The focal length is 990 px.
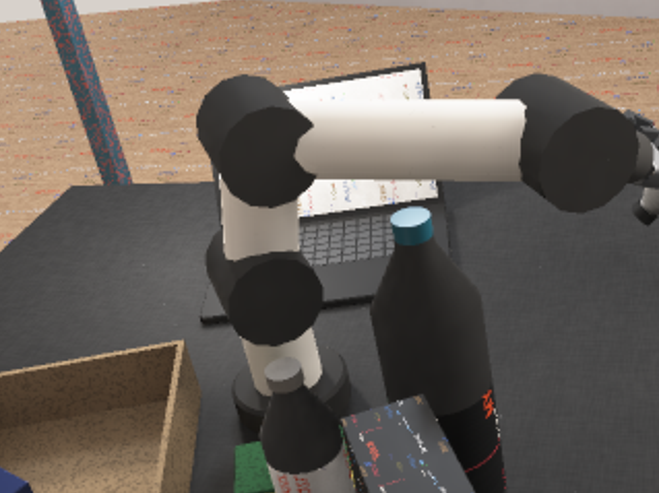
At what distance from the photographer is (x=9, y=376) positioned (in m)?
1.096

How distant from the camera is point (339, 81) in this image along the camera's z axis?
1397 mm

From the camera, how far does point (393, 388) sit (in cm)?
78.2

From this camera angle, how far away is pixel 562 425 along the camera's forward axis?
962mm

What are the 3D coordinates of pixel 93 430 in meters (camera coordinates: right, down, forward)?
(-0.262, 0.205, 1.097)

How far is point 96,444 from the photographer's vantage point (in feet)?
3.522

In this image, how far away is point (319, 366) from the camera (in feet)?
3.432

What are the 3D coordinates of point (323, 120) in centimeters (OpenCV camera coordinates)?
(-0.6, -11.3, 89.0)

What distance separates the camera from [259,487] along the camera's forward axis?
3.038 ft

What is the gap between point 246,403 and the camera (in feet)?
3.389

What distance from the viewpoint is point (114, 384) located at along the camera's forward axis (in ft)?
3.630
